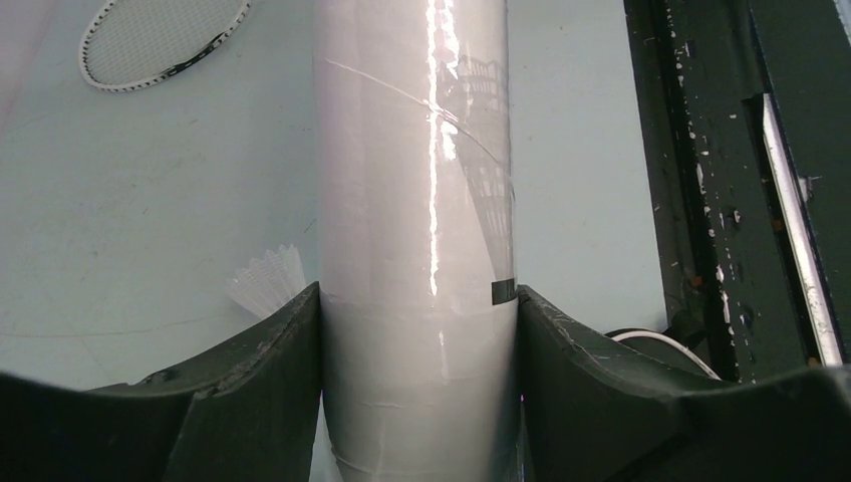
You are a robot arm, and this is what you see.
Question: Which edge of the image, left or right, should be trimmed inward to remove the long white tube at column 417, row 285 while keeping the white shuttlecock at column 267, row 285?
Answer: right

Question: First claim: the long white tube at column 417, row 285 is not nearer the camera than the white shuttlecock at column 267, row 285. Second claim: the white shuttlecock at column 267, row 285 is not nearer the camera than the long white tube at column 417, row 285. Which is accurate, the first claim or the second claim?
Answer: the second claim

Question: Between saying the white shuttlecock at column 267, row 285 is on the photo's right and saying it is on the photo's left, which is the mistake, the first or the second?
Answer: the first

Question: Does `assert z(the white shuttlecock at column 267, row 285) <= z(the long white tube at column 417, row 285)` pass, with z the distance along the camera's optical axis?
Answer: no

